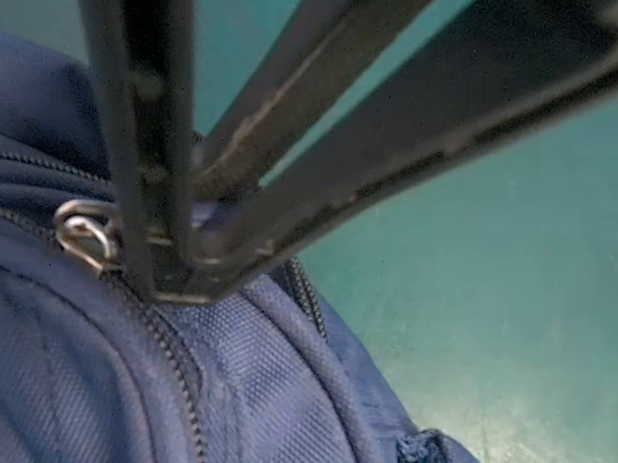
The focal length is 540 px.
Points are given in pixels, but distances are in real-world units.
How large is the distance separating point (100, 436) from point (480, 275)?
145 millimetres

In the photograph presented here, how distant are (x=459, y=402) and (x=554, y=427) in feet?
0.094

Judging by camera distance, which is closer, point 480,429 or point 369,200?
point 369,200

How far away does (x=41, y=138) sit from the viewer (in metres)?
0.125

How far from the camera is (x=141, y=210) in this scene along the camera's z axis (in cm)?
7.5

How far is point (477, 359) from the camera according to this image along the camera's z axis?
0.192 metres

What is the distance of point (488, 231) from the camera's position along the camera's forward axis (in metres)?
0.211

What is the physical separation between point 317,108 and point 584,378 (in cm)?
15.3

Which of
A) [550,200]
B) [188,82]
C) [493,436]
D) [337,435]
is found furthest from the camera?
[550,200]

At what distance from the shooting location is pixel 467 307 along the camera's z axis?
0.198m

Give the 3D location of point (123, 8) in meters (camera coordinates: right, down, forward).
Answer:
(-0.018, -0.021, 0.053)

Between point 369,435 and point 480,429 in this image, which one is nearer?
point 369,435

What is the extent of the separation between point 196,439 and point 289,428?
0.075ft

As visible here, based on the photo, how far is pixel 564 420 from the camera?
191mm

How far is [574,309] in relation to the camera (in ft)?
0.678

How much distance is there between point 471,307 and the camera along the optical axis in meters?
0.199

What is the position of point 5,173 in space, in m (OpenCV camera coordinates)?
(-0.068, -0.013, 0.111)

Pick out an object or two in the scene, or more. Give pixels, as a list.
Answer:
- metal slider [87,239]
